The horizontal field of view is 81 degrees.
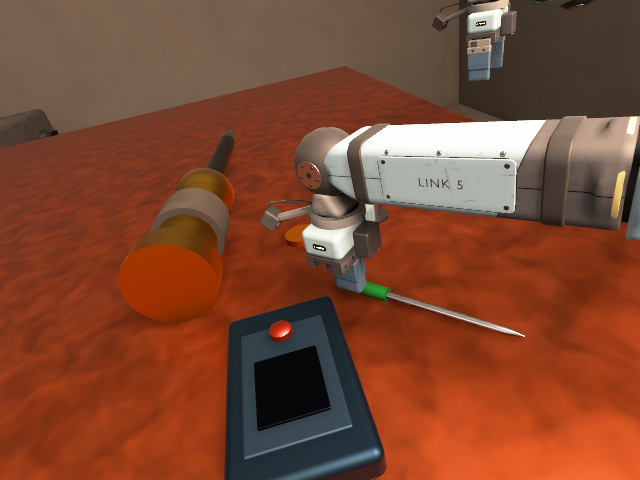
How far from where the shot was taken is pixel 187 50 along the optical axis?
3.384m

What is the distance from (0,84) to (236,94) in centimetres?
253.3

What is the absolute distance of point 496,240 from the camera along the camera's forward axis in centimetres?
59.2

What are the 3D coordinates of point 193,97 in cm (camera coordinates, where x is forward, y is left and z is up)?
(358.3, 120.0, 135.2)

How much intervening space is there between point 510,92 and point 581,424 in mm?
3512

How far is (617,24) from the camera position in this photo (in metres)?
2.169

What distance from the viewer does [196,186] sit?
73.3 centimetres

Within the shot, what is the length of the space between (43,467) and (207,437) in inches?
7.24

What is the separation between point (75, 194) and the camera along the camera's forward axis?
1.196m

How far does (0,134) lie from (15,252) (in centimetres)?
242.5

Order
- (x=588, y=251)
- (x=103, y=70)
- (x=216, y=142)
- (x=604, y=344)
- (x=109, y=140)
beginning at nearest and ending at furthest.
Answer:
(x=604, y=344) → (x=588, y=251) → (x=216, y=142) → (x=109, y=140) → (x=103, y=70)

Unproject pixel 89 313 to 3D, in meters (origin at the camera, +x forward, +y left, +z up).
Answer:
(0.636, 0.388, -0.124)

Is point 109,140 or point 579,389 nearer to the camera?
point 579,389

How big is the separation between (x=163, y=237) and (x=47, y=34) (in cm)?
373.6

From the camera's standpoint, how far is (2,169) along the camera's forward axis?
170.7cm

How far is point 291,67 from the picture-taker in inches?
142.37

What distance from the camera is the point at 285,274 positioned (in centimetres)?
62.3

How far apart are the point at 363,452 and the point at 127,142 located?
1746 mm

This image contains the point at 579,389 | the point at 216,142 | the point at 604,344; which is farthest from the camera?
the point at 216,142

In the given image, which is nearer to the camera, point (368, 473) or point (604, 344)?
point (368, 473)

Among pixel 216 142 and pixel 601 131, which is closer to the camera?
pixel 601 131

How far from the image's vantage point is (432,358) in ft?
1.419

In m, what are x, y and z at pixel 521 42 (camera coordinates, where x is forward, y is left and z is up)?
(2.950, -1.574, 1.542)
